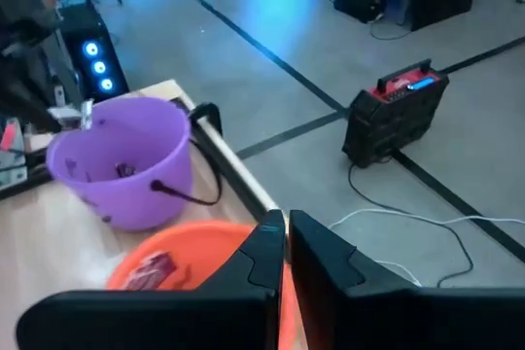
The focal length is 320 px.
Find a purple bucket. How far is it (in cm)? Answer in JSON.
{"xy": [137, 136], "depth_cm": 49.8}
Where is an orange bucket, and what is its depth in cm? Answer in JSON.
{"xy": [199, 243], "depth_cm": 32.6}
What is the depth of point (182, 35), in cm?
283.6
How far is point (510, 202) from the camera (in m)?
1.509
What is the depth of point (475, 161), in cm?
169.4
